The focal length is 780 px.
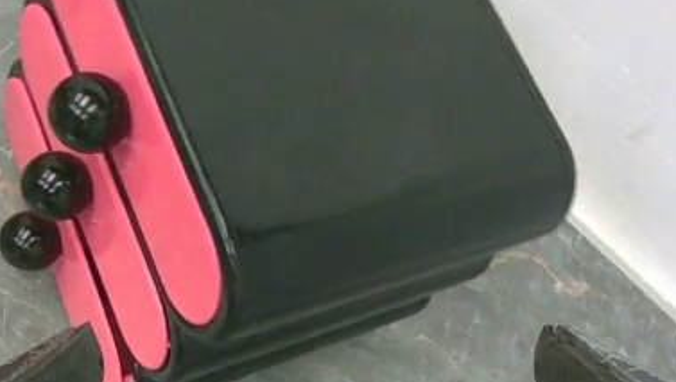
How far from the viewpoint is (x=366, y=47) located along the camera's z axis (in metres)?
0.332

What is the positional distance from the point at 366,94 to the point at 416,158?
0.033m

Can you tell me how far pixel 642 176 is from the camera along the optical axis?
2.006 feet

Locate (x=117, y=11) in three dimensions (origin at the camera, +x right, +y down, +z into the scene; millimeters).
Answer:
(-81, -65, 288)

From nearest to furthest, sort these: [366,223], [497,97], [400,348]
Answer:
[366,223] → [497,97] → [400,348]

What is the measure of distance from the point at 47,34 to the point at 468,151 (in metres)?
0.194

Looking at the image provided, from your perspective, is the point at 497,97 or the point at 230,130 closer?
the point at 230,130

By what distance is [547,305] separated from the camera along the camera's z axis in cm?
58.0

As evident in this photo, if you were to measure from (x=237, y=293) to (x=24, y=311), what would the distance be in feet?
0.610

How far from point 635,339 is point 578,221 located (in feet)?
0.345

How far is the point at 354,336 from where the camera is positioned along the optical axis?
1.471 feet

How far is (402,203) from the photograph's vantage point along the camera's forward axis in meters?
0.305

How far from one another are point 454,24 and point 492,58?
0.078 feet

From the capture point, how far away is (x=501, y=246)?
357 millimetres

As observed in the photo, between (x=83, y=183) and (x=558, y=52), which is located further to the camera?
(x=558, y=52)

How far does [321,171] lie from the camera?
29.1 cm

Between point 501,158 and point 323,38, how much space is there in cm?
9.3

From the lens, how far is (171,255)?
0.945 feet

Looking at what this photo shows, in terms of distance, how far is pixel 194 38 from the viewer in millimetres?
291

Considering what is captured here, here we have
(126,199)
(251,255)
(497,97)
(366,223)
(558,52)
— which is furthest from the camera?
(558,52)

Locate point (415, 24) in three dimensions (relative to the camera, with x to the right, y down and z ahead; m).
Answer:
(0.034, -0.074, 0.354)

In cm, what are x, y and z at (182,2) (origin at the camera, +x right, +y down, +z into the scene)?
(-5.9, -7.0, 29.7)

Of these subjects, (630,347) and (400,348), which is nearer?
(400,348)
